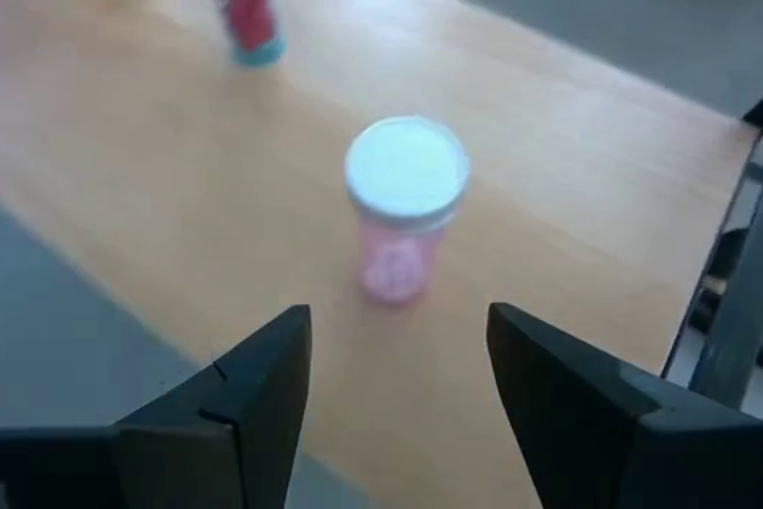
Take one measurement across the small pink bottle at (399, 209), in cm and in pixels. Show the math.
Actual size ≈ 2.0 cm
Opposite edges: (357, 209), (453, 209)
Apparent size = 453 - 357 = 96 px
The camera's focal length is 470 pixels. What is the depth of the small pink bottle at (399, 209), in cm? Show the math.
Depth = focal length × actual size / apparent size = 470 × 2.0 / 96 = 9.8 cm
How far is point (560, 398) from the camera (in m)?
0.08
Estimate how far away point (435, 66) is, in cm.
20.0
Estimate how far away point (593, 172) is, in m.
0.17
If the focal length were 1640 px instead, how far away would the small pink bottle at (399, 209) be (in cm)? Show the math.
Depth = focal length × actual size / apparent size = 1640 × 2.0 / 96 = 34.2 cm
